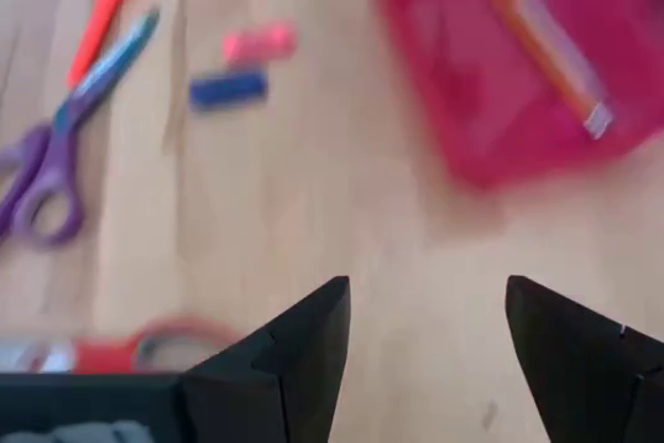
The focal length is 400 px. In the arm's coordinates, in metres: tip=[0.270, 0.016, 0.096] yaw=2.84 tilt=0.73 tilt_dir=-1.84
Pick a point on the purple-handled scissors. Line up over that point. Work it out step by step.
Purple-handled scissors: at (42, 157)
Where the gripper would land: (415, 334)
Offset right in the picture ≈ -0.224 m
Offset up in the picture ≈ 0.100 m
Picture right, in the arm's axes = (cos(yaw), sin(yaw)) = (cos(2.84), sin(2.84)) = (-0.955, 0.297)
Picture up, in the arm's axes = (-sin(yaw), cos(yaw)) = (-0.297, -0.955)
Move = offset right * picture right + offset up * picture up = -0.224 * (-0.955, 0.297) + 0.100 * (-0.297, -0.955) = (0.184, -0.162) m
New position = tip + move = (0.270, 0.016) + (0.184, -0.162) = (0.454, -0.146) m
Length of the move = sqrt(0.184^2 + (-0.162)^2) = 0.245 m
Lined up before moving (within 0.02 m)? 0.245 >= 0.02, so no
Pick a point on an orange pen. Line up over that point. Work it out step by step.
Orange pen: at (88, 42)
Where the gripper would land: (415, 334)
Offset right in the picture ≈ -0.224 m
Offset up in the picture ≈ 0.193 m
Picture right, in the arm's axes = (cos(yaw), sin(yaw)) = (cos(2.84), sin(2.84)) = (-0.955, 0.297)
Picture up, in the arm's axes = (-sin(yaw), cos(yaw)) = (-0.297, -0.955)
Move = offset right * picture right + offset up * picture up = -0.224 * (-0.955, 0.297) + 0.193 * (-0.297, -0.955) = (0.157, -0.251) m
New position = tip + move = (0.270, 0.016) + (0.157, -0.251) = (0.427, -0.235) m
Length of the move = sqrt(0.157^2 + (-0.251)^2) = 0.296 m
Lined up before moving (within 0.02 m)? 0.296 >= 0.02, so no
